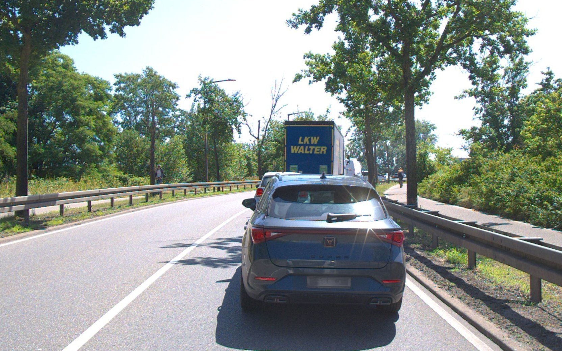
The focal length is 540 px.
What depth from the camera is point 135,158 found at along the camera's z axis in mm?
52311

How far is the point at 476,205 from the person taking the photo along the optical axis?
18.9m

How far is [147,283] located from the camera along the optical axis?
727 cm

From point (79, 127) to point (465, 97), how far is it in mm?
29468

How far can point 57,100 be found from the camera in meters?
40.8

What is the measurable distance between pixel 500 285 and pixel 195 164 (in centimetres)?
4978

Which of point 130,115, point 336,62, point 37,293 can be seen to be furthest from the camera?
point 130,115

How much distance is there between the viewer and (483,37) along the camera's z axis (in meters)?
13.6

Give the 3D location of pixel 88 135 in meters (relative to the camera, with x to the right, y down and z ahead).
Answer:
(-14.14, -2.77, 39.98)

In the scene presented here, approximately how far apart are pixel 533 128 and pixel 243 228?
35.3 ft

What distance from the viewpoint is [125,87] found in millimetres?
63928

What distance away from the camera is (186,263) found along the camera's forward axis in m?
8.84

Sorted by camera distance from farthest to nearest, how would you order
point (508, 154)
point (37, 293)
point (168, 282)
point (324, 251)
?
point (508, 154) > point (168, 282) > point (37, 293) > point (324, 251)

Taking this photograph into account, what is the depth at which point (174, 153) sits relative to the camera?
48565 millimetres

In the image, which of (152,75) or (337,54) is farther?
(152,75)

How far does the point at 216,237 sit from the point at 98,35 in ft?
24.3

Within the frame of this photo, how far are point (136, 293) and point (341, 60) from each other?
69.3ft

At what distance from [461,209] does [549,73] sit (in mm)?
14788

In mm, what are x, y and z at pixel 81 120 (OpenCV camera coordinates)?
(-14995, -3929, 40847)

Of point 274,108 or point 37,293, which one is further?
point 274,108

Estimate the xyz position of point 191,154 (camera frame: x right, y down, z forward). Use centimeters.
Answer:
(-849, -196, 5189)

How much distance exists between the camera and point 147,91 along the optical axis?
6255 centimetres
